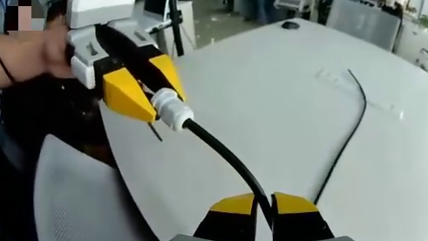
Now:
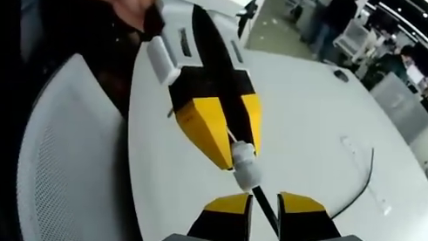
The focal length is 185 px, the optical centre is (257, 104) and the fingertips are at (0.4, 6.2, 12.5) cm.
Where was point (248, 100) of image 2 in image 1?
[157, 61]
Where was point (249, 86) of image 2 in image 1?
[157, 51]
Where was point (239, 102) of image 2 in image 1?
[149, 65]
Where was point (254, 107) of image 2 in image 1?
[165, 64]
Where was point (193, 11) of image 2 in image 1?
[95, 30]
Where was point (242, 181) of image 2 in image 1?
[168, 120]
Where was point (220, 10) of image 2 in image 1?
[115, 18]
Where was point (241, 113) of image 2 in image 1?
[153, 73]
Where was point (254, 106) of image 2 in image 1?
[165, 64]
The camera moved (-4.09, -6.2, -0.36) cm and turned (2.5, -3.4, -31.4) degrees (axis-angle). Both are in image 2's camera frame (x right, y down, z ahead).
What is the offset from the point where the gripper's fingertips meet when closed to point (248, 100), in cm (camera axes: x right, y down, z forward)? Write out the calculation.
In image 1: (157, 61)
Lens distortion: too large to triangulate
Estimated depth ≈ 13.8 cm
Right of the camera = (x - centre x) × depth / focal length = (248 - 257) × 13.8 / 185 = -0.7 cm
Down from the camera = (y - centre y) × depth / focal length = (100 - 104) × 13.8 / 185 = -0.3 cm
From the fingertips = (right, down, depth) - fingertips = (-0.7, -0.3, 13.8) - (0.4, 6.2, 12.5) = (-1.1, -6.5, 1.3) cm
Between the fingers? no
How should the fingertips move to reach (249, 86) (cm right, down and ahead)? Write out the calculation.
In image 1: (157, 51)
Lens distortion: too large to triangulate
Estimated depth ≈ 14.7 cm
Right of the camera = (x - centre x) × depth / focal length = (249 - 257) × 14.7 / 185 = -0.6 cm
Down from the camera = (y - centre y) × depth / focal length = (86 - 104) × 14.7 / 185 = -1.4 cm
From the fingertips = (right, down, depth) - fingertips = (-0.6, -1.4, 14.7) - (0.4, 6.2, 12.5) = (-1.0, -7.6, 2.2) cm
Between the fingers? no
